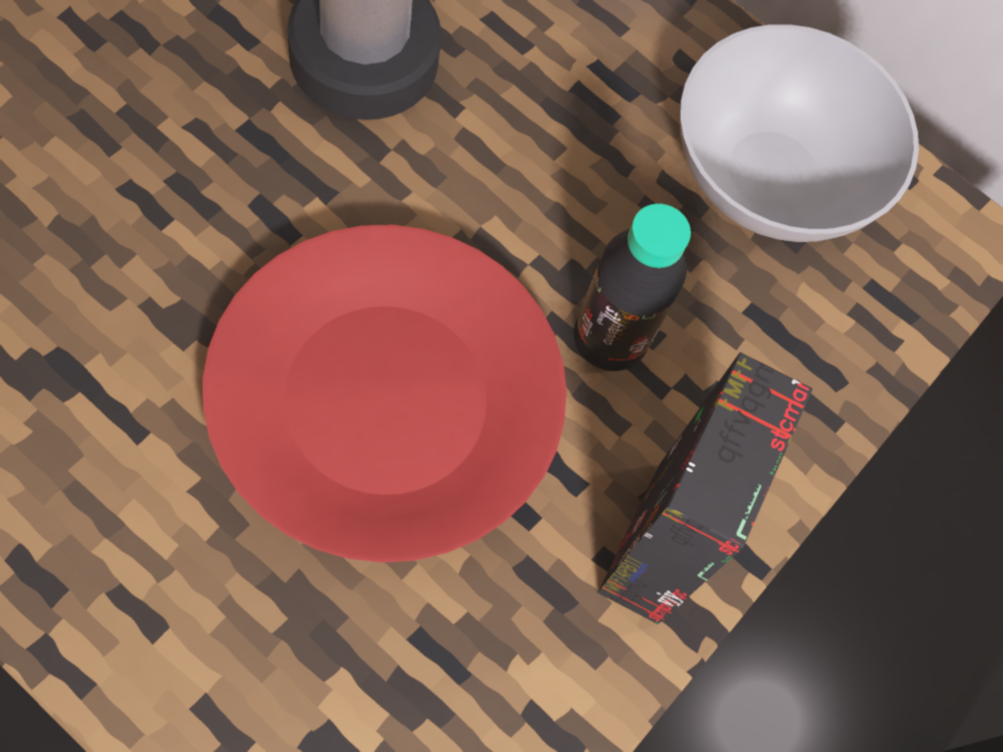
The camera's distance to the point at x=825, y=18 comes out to 100.8 centimeters.
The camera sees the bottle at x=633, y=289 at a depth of 69.4 centimeters.
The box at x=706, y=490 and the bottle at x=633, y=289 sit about 14.8 centimeters from each other.
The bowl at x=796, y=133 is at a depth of 85.9 centimeters.
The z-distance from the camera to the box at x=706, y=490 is 58.3 centimeters.
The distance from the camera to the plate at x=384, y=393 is 75.9 centimeters.
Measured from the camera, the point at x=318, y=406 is 75.2 centimeters away.
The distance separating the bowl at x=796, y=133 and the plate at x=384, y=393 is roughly 32.6 centimeters.
